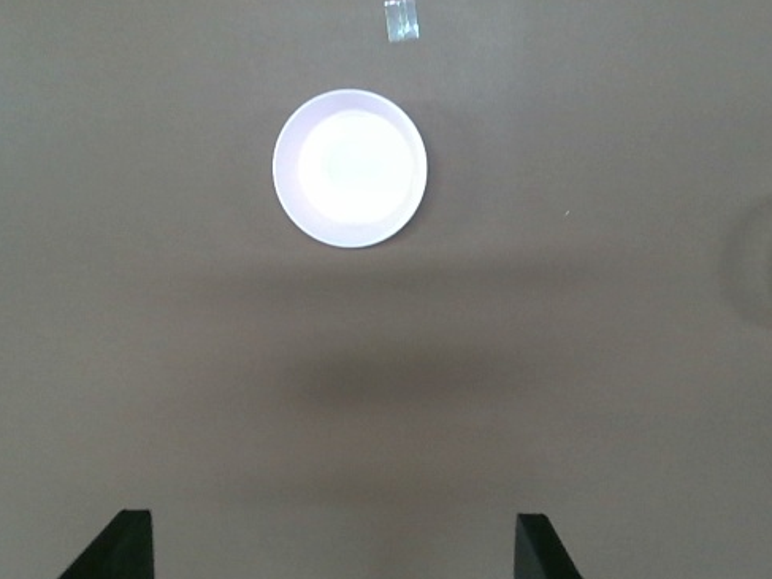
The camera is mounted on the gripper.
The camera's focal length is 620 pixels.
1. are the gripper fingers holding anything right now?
No, there's nothing between the fingers.
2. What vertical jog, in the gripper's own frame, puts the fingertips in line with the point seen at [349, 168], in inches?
5.3 up
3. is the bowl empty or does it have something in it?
It looks empty.
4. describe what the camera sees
A round white bowl sits on a plain grey-brown surface, with a small shiny clear strip at the top edge and two dark gripper tips at the bottom.
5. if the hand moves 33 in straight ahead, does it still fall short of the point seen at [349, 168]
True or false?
False
